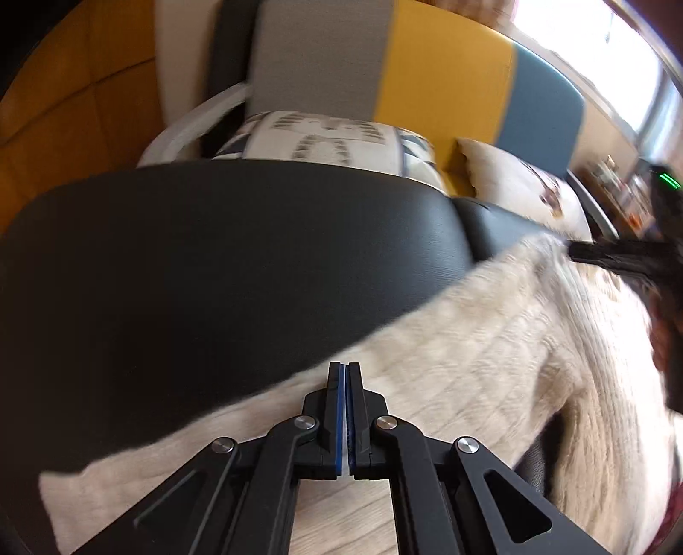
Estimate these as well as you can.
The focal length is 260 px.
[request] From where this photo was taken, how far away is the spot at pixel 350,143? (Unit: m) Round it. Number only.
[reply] 0.47
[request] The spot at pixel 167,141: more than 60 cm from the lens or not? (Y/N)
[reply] N
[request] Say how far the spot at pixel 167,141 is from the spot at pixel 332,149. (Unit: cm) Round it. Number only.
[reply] 32
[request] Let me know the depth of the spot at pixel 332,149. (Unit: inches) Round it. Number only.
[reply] 18
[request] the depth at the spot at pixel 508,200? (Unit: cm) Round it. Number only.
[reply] 53
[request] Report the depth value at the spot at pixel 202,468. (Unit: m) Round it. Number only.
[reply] 0.05
